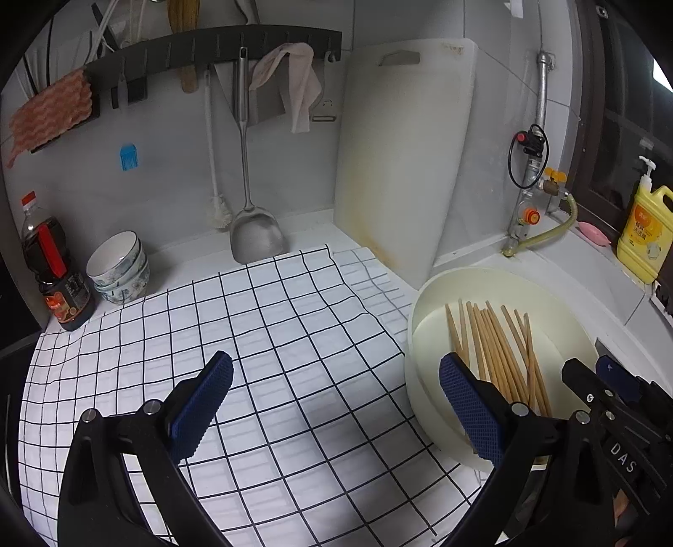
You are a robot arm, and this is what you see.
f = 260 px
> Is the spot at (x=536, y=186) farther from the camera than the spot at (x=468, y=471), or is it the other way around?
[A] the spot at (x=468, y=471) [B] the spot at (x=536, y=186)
B
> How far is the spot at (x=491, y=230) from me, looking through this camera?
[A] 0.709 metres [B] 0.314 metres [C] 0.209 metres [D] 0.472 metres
D
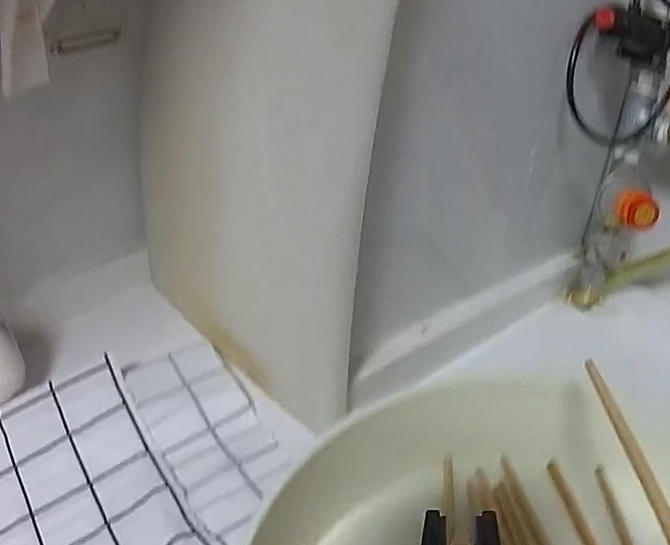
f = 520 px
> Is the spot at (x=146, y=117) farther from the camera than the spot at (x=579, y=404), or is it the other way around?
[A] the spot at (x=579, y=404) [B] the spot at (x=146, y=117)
B
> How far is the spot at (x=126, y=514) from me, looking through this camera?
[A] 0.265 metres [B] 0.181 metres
A
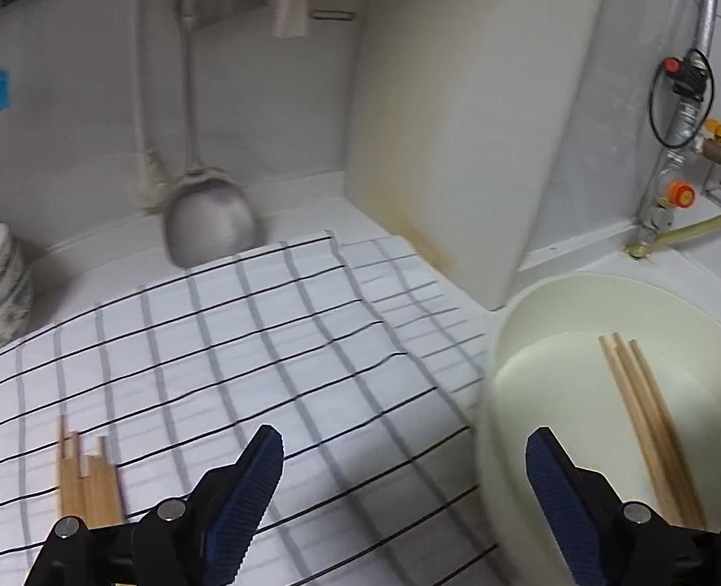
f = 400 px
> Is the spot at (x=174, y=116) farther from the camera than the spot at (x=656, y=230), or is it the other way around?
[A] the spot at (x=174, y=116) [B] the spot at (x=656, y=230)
B
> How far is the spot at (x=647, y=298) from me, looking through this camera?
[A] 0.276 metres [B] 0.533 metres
A
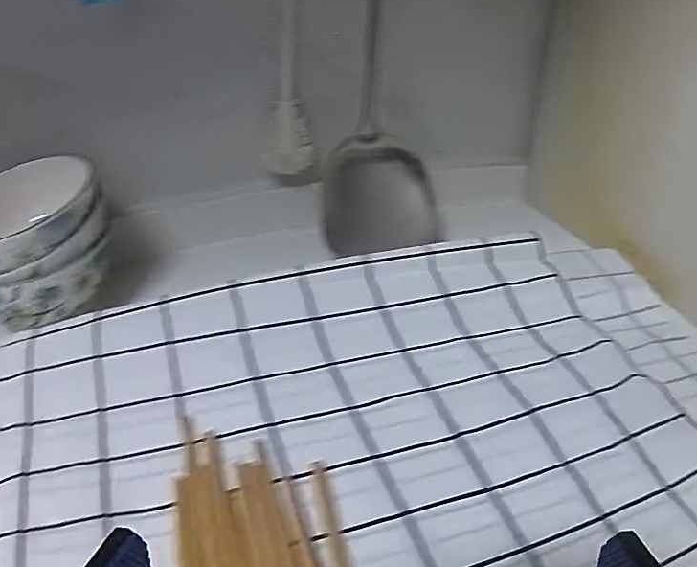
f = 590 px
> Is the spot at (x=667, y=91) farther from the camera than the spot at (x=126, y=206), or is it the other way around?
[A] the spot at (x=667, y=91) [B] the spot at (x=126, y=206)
B
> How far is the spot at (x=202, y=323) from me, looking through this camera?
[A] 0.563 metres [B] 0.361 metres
B
